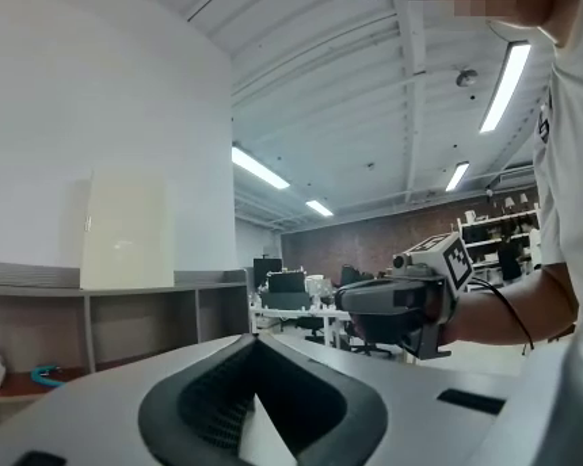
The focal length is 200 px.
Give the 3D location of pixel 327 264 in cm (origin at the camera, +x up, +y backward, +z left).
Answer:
(-81.5, -527.3, -93.0)

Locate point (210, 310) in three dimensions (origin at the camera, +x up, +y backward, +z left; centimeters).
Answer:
(-32.7, -76.9, 32.4)

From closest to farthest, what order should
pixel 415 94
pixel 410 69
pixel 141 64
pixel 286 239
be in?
1. pixel 141 64
2. pixel 410 69
3. pixel 415 94
4. pixel 286 239

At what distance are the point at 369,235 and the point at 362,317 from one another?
17.512ft

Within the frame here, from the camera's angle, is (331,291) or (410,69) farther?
(331,291)

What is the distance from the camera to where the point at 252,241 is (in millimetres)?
4940

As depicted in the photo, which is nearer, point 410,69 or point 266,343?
point 266,343

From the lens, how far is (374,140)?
2771 mm

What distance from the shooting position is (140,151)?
0.580 metres

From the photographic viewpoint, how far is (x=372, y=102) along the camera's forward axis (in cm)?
203.5

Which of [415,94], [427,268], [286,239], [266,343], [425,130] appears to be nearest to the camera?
[266,343]

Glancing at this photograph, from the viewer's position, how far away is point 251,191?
156.80 inches

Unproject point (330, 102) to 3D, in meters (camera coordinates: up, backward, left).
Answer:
(1.394, -1.998, -0.455)

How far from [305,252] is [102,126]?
5.159 m

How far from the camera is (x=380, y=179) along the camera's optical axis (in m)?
4.066

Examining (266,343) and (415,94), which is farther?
(415,94)

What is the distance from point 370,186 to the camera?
14.255ft

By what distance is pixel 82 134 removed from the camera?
386mm

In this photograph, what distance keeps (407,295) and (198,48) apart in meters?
1.630

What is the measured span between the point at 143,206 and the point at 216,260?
430 millimetres

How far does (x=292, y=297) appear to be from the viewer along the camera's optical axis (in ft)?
9.825

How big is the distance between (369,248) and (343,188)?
175.9 centimetres

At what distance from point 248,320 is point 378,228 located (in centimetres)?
507.0
